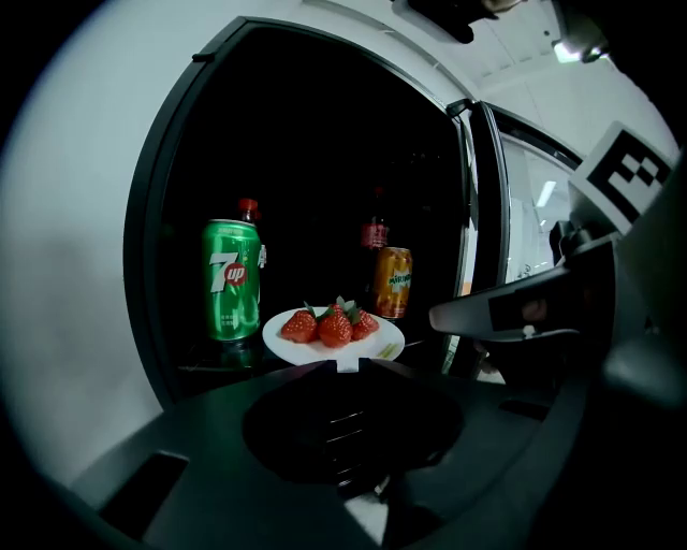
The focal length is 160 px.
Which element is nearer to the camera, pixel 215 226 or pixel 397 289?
pixel 215 226

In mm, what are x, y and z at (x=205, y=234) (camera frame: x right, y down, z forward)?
(-118, -35, 110)

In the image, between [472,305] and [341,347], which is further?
[341,347]

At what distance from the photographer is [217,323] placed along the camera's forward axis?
0.118 metres

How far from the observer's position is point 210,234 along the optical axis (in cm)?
11.1

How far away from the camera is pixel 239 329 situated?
130 millimetres

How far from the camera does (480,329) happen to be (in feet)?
0.262

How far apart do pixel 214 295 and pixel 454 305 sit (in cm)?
18.6

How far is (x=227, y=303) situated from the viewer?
0.121 meters

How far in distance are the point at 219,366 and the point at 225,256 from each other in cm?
8.9

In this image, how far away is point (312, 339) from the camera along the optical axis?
0.146m

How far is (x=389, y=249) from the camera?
0.241m

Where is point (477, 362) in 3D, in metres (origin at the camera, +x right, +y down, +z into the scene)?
(0.186, 0.122, 0.175)

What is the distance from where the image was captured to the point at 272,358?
0.400 ft

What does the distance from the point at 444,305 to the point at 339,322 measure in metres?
0.086

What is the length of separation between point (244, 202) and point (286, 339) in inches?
7.12
